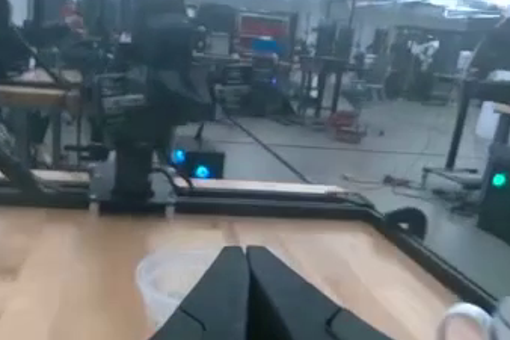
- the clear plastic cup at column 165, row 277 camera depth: 45cm
